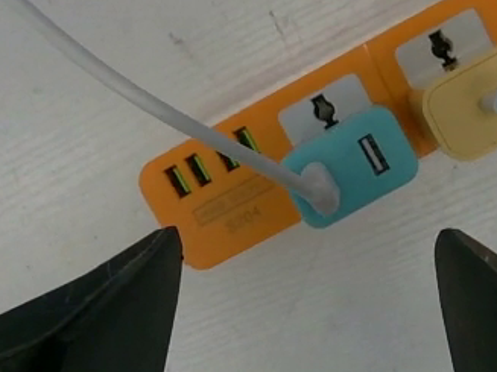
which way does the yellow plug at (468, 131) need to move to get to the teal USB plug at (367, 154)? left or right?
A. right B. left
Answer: B.
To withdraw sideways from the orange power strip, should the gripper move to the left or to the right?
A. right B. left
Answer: A.
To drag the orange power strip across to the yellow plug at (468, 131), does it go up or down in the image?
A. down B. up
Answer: B.
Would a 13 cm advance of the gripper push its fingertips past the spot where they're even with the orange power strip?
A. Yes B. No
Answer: A.
